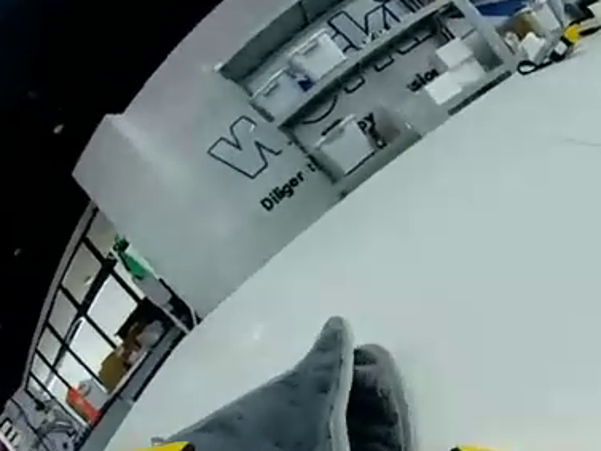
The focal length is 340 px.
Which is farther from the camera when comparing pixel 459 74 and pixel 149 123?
pixel 149 123

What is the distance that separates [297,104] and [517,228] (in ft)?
6.299

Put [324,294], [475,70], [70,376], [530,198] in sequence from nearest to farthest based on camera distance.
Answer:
[530,198], [324,294], [475,70], [70,376]

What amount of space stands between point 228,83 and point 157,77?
67.0cm

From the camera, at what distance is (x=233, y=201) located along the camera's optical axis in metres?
2.623

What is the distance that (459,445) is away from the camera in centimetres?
10.1

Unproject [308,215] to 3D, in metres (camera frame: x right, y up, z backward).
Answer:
(0.060, 0.074, -2.590)

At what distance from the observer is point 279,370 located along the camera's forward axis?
301 millimetres

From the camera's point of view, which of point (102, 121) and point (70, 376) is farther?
point (70, 376)

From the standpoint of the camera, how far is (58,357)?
4.158 meters

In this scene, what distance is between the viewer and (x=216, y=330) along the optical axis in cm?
77.9

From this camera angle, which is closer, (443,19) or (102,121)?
(443,19)

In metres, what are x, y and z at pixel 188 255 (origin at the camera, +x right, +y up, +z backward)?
(-0.947, -0.233, -2.738)

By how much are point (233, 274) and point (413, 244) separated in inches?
100.32

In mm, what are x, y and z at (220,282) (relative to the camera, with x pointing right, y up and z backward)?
(-677, -471, -2760)

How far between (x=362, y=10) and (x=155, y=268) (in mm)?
2674

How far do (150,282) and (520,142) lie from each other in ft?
9.139

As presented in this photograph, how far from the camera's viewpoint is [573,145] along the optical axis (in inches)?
8.49

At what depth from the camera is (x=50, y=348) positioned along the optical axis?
4122 millimetres

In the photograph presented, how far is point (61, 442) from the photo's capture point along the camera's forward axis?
4.419 ft

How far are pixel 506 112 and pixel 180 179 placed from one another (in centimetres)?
253.2

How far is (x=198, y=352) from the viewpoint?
719 millimetres

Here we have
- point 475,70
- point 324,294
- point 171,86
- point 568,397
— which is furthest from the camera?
point 171,86
